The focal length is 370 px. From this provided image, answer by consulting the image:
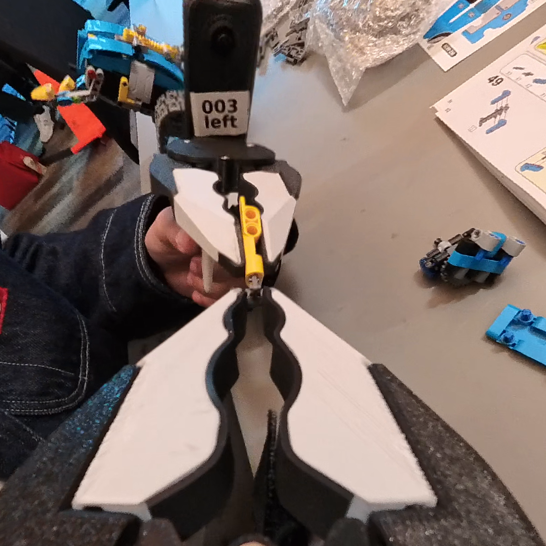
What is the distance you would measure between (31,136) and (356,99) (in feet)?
12.45

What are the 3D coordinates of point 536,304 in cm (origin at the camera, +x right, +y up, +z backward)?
(15.9, -2.1, -23.1)

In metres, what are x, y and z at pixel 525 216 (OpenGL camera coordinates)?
(0.164, 0.034, -0.259)

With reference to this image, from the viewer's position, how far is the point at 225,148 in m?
0.27

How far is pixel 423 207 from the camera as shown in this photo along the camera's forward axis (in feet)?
0.99

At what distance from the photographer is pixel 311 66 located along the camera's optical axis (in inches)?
17.87

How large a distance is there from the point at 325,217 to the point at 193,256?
0.13 meters

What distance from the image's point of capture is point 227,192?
251 millimetres

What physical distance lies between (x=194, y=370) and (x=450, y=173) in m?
0.28

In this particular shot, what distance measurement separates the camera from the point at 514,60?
1.024 feet

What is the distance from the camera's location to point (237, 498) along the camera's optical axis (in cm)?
25.1

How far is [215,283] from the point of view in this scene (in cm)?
26.9

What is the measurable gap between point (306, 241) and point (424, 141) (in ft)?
0.40

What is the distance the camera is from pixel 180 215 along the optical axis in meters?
0.19

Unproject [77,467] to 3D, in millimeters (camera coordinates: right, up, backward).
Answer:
(-37, -36, -63)

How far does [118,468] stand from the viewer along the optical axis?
0.06 metres
